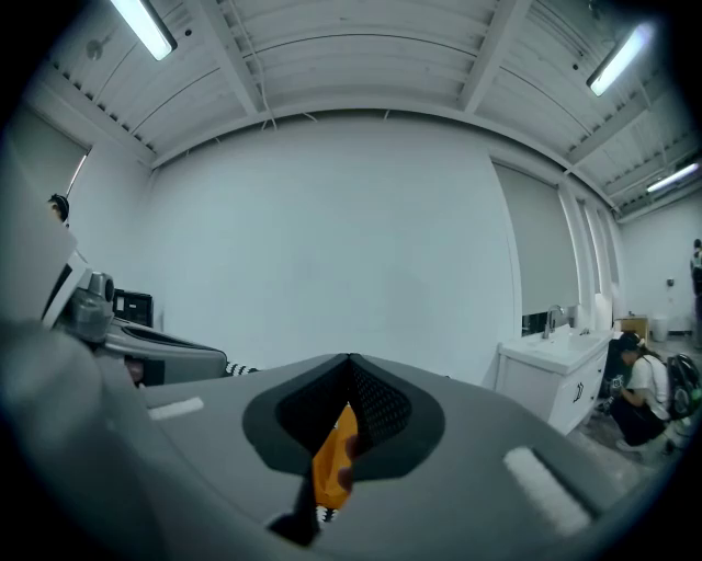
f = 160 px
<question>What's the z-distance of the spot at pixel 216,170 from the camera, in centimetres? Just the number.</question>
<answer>113.7</answer>
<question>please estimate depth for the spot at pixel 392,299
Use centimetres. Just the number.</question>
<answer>92.8</answer>
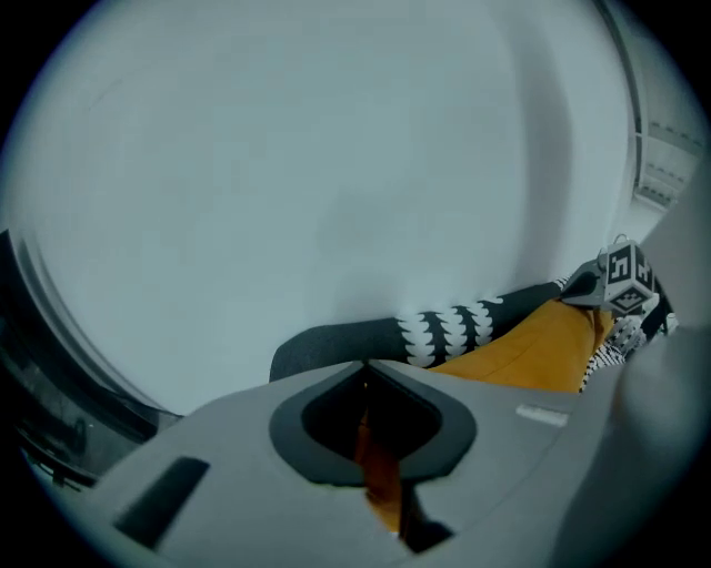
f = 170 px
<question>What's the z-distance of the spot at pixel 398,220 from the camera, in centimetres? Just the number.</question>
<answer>16.9</answer>
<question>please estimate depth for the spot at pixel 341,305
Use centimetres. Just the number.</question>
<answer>21.2</answer>
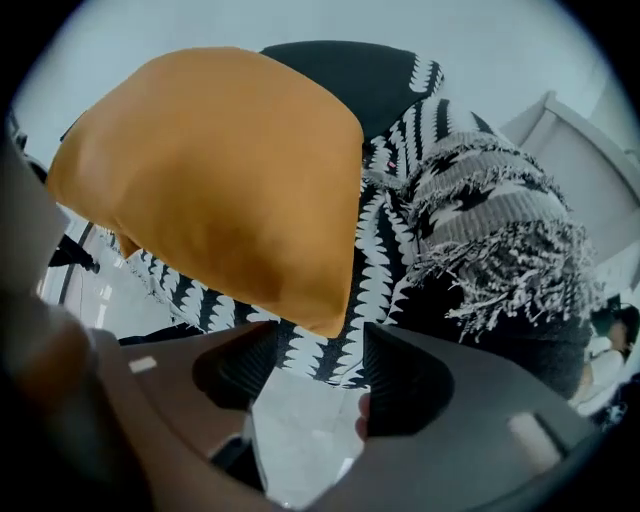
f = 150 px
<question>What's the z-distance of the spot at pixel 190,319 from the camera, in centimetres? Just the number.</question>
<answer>19.0</answer>
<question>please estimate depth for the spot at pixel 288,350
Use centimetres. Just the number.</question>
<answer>18.3</answer>
